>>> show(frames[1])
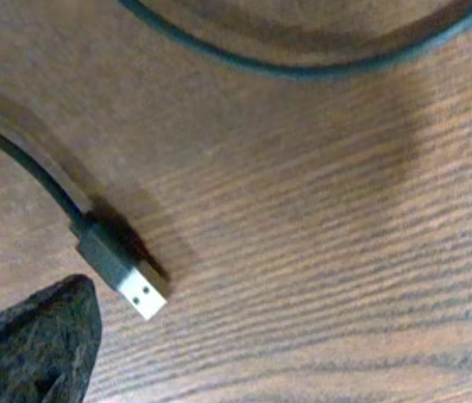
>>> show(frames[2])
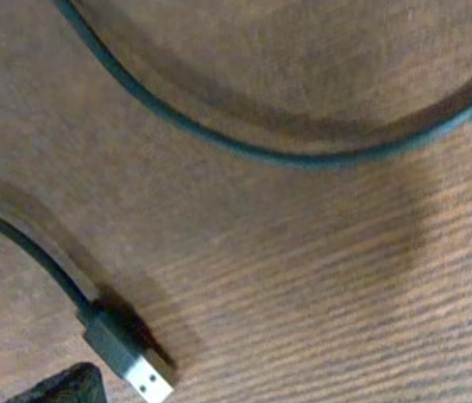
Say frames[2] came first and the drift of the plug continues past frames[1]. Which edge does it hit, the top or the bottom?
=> the top
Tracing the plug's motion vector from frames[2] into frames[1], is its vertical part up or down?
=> up
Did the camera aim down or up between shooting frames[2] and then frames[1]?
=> down
